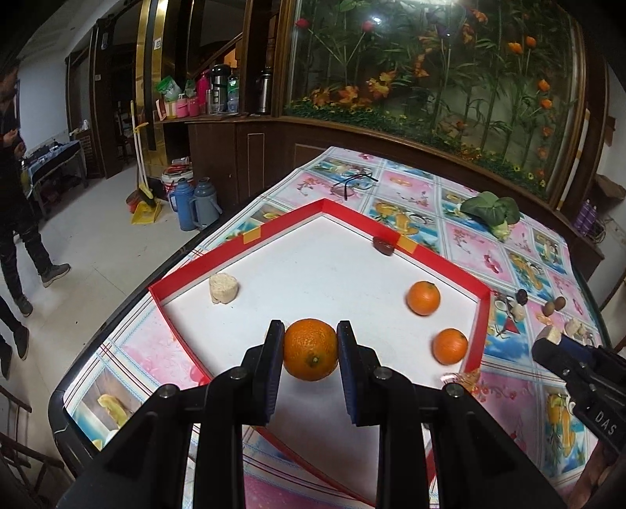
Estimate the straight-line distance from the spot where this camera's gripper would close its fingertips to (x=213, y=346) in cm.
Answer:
9.5

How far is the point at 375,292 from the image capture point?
0.242 m

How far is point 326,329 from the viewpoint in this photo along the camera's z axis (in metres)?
0.121

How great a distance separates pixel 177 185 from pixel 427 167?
1.493 meters

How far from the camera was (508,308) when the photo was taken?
244 mm

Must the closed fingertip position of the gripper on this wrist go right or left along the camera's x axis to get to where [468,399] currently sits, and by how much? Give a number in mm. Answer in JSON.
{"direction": "right", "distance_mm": 54}

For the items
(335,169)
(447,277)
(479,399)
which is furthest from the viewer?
(335,169)

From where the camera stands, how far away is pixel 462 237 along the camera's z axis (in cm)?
36.2

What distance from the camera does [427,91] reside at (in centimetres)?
91.1

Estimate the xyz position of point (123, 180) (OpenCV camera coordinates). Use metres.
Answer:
(-2.343, -1.055, 2.210)

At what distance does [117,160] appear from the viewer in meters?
2.338

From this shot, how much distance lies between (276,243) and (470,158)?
127.8cm

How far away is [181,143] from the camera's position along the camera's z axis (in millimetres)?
1586

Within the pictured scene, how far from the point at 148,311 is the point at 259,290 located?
112 mm

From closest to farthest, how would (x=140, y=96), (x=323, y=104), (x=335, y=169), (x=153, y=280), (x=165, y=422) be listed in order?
(x=165, y=422) < (x=153, y=280) < (x=335, y=169) < (x=323, y=104) < (x=140, y=96)

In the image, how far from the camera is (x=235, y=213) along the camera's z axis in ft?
1.082

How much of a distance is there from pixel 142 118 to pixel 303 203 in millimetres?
2022

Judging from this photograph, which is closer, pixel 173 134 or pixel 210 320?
pixel 210 320

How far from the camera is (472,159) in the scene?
3.270 feet

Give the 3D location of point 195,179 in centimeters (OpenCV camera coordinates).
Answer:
(-81.2, -60.3, 150.2)

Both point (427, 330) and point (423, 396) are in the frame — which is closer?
point (423, 396)

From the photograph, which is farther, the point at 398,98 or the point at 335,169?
the point at 398,98

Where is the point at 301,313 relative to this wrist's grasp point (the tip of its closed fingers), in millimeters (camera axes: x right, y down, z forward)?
(-7, 8, 82)

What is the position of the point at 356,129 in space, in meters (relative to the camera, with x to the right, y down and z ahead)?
(0.240, -0.704, 1.098)

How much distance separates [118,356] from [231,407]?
0.553 feet

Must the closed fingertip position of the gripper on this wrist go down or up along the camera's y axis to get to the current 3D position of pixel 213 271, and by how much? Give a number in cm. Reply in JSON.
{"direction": "up", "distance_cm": 2.8}

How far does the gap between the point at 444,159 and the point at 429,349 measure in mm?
1185
